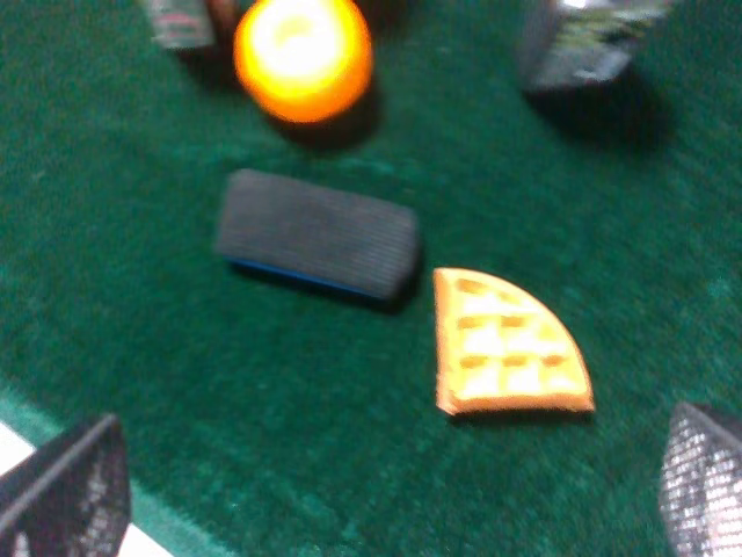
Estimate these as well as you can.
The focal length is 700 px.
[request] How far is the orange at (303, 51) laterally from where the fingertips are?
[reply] I need to move sideways to line up with the orange at (303, 51), and the move is 0.041 m left.
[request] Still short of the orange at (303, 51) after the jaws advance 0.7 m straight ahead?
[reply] No.
